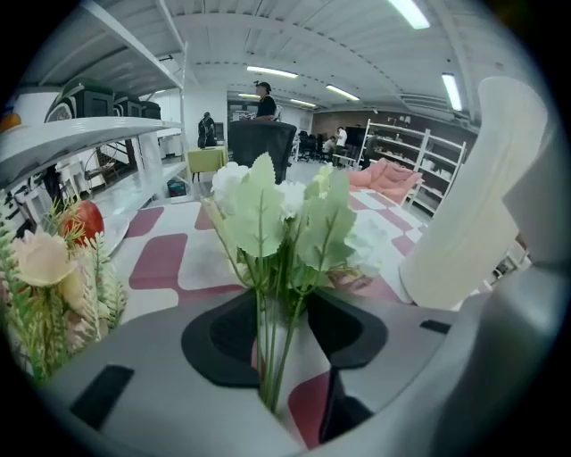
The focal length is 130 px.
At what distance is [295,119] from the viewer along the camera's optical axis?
15.424ft

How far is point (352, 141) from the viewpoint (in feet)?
14.24

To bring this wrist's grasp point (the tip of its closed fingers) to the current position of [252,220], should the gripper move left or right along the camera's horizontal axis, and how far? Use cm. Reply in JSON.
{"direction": "left", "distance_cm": 2.9}

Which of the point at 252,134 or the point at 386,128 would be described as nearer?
the point at 252,134

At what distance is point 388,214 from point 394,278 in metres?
0.20

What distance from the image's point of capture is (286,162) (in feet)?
3.77

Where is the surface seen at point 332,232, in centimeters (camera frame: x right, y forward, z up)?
(3.3, 8.8, -0.6)

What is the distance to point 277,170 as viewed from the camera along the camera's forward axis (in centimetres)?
117.2

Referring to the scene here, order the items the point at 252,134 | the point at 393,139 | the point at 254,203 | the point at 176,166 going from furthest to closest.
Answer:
the point at 393,139, the point at 176,166, the point at 252,134, the point at 254,203

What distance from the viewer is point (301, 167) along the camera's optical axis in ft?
13.12

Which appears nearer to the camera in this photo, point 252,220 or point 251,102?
point 252,220

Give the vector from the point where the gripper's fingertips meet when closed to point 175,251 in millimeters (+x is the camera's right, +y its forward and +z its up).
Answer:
(-140, 28, 20)

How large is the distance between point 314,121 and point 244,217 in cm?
660.9

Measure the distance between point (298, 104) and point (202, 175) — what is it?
4.74 m

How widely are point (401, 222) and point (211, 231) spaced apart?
364 mm

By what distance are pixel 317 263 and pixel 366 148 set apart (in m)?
4.97

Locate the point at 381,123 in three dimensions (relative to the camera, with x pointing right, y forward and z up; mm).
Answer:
(3087, 3081, 3166)

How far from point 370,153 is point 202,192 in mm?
4706

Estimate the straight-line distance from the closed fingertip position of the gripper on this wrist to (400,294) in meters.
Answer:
0.13

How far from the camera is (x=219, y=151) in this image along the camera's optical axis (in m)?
1.75

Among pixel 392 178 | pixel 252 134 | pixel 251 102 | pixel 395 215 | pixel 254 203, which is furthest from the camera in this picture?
pixel 251 102

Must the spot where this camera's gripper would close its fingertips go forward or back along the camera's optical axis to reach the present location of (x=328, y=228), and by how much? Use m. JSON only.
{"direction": "back", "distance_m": 0.022}

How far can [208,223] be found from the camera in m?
0.18

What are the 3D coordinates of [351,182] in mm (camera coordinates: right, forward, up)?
(811, 1477, 497)

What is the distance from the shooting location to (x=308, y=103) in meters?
4.38

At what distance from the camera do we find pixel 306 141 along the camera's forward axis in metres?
4.90
